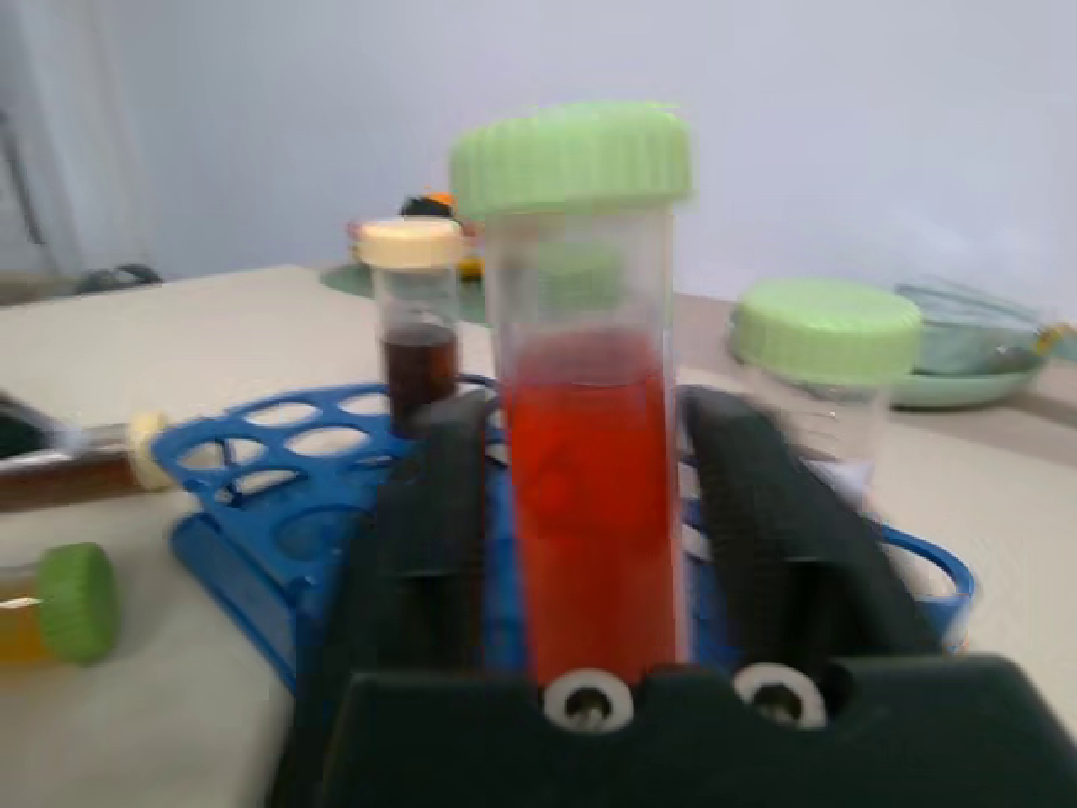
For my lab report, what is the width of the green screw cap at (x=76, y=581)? Around 2.3cm across.
